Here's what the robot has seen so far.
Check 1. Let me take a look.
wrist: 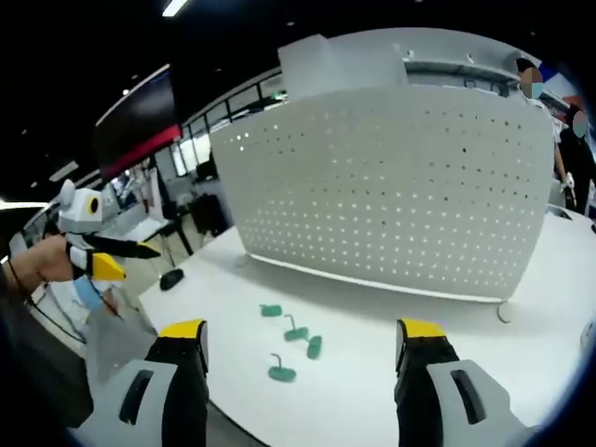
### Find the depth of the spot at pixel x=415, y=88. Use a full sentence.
From where the picture was taken, the spot at pixel x=415, y=88 is about 0.181 m away.

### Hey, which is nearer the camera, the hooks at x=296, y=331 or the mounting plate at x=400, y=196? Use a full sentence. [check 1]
Of the mounting plate at x=400, y=196 and the hooks at x=296, y=331, the one nearer the lens is the mounting plate.

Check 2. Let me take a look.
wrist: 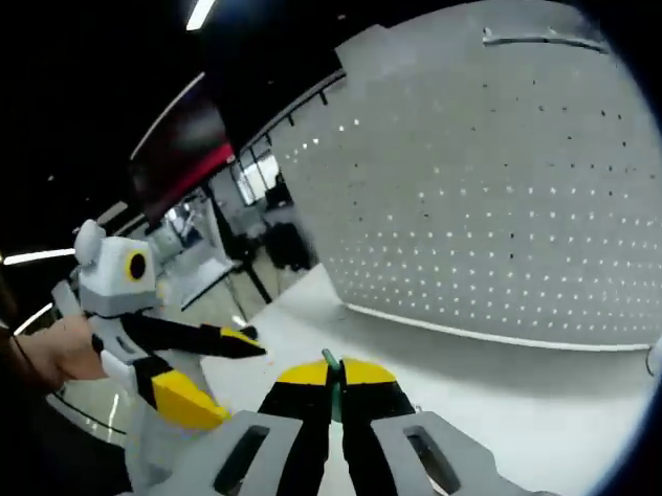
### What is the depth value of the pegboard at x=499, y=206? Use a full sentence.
The picture puts the pegboard at x=499, y=206 at a depth of 0.176 m.

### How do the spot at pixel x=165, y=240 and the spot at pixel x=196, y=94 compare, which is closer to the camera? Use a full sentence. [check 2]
Comparing how far the spot at pixel x=165, y=240 and the spot at pixel x=196, y=94 are from the camera, the nearer is the spot at pixel x=196, y=94.

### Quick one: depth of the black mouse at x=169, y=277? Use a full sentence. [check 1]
The estimated depth of the black mouse at x=169, y=277 from the camera is 0.503 m.

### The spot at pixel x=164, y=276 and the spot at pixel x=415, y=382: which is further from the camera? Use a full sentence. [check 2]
In terms of distance to the camera, between the spot at pixel x=164, y=276 and the spot at pixel x=415, y=382 the larger belongs to the spot at pixel x=164, y=276.

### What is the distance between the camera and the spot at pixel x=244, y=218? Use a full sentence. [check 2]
Relative to the camera, the spot at pixel x=244, y=218 sits at a depth of 5.034 m.

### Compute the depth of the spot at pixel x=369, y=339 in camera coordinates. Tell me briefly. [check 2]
The depth of the spot at pixel x=369, y=339 is 0.377 m.

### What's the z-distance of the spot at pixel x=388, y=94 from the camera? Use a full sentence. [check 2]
From where the picture was taken, the spot at pixel x=388, y=94 is about 0.191 m away.

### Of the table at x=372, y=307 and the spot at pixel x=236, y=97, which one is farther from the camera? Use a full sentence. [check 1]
Ranking the spot at pixel x=236, y=97 and the table at x=372, y=307 by depth, the farther comes out as the spot at pixel x=236, y=97.

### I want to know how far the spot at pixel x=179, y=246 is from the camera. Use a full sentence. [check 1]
The z-distance from the camera to the spot at pixel x=179, y=246 is 2.699 m.

